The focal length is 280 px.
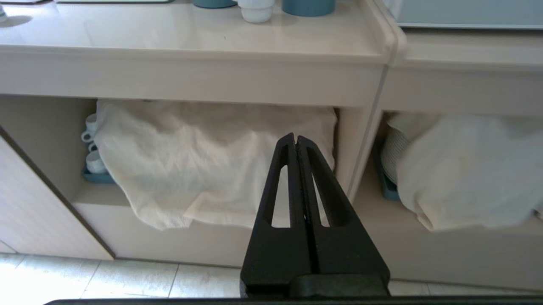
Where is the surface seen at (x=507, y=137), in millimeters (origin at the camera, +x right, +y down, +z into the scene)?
(564, -39, 659)

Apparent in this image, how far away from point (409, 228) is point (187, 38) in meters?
0.750

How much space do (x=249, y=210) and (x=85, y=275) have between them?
80.3 cm

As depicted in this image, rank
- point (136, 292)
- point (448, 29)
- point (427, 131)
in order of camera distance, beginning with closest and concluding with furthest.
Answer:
1. point (448, 29)
2. point (427, 131)
3. point (136, 292)

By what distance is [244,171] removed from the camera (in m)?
0.770

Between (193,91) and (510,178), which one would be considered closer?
(193,91)

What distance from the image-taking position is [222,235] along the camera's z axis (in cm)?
89.8

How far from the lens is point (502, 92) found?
0.470 m

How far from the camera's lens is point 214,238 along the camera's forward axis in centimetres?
92.1

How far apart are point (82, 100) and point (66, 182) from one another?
0.264 meters

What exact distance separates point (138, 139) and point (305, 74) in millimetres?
561

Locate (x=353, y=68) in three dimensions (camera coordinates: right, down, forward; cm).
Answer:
(13.6, -14.5, 46.3)

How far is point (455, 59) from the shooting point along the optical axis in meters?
0.441

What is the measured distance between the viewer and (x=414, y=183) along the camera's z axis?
2.486 feet

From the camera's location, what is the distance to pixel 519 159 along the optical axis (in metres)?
0.687

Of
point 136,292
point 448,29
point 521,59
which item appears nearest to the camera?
point 521,59

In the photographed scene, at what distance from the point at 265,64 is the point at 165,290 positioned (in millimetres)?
971

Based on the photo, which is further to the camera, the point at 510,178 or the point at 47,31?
the point at 510,178

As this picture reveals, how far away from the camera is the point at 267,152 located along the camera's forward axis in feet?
2.401

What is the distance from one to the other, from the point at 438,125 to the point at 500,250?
0.501 metres

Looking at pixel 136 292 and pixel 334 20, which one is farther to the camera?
pixel 136 292

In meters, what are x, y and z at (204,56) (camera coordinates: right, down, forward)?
(-0.115, -0.166, 0.467)

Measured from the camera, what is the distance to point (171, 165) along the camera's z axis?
2.641ft
